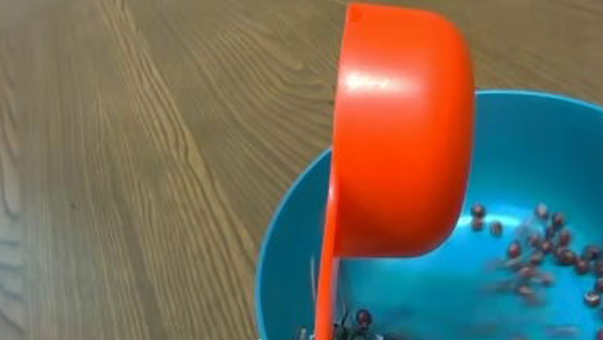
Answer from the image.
Prompt: The spot at pixel (x=553, y=162) or the spot at pixel (x=29, y=339): which one is nearer the camera?
Response: The spot at pixel (x=553, y=162) is in front.

Prompt: Give me the range from the camera to the spot at pixel (x=292, y=40).
Response: 534 mm, roughly.

Prompt: How far is the spot at pixel (x=304, y=315) from where the picture was taken?
Response: 215 mm, roughly.

Prompt: Depth reading at the spot at pixel (x=478, y=146)?
Response: 245 mm, roughly.

Prompt: Give me the range from the camera to the spot at pixel (x=159, y=287).
Response: Its depth is about 353 mm.

Prompt: distance camera the spot at pixel (x=235, y=32)
Response: 585 mm from the camera.

